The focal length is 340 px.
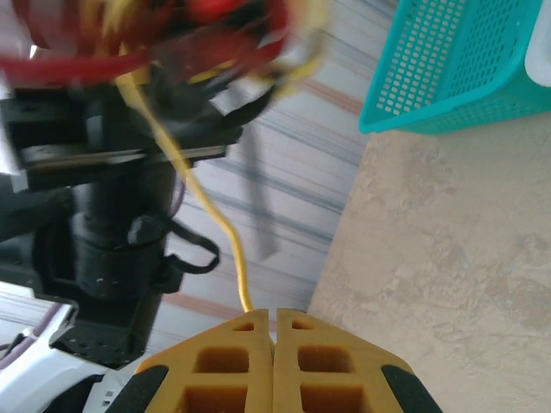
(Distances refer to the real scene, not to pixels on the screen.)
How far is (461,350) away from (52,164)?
1.276 ft

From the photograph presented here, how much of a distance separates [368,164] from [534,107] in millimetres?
344

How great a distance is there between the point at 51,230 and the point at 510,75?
0.351 meters

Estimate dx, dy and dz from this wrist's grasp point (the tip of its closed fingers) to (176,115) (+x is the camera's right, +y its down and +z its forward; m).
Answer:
(-0.042, -0.072, 0.051)

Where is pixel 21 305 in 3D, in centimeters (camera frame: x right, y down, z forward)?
(-47.2, 19.0, 63.1)

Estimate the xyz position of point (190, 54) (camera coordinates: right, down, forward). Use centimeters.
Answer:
(-3.1, -5.6, 12.6)

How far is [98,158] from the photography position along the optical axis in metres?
0.140

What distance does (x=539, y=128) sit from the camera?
13.71 inches

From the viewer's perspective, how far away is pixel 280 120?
0.724 metres

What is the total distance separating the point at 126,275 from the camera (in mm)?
201

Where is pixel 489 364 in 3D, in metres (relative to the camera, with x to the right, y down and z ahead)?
(0.202, 0.150, 0.314)

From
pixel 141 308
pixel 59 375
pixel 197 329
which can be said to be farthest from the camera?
pixel 197 329

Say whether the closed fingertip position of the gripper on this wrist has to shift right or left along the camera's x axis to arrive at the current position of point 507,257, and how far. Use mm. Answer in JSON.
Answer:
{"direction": "right", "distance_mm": 231}

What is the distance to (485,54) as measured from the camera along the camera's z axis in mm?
453

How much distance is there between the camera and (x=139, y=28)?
0.381ft

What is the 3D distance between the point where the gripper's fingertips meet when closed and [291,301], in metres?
0.691

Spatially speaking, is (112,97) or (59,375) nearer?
(112,97)

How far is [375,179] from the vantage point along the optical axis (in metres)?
0.621

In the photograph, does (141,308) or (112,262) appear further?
(141,308)

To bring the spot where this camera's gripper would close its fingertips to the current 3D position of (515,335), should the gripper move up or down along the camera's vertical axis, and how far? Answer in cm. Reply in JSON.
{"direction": "down", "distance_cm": 8.4}

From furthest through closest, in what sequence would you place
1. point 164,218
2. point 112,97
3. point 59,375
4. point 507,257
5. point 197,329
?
point 197,329
point 507,257
point 59,375
point 164,218
point 112,97

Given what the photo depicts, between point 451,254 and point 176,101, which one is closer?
point 176,101

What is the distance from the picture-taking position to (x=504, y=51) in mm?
424

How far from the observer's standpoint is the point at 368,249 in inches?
22.23

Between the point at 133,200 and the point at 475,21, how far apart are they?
0.567m

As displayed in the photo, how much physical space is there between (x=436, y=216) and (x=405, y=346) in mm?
170

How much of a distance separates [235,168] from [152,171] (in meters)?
0.551
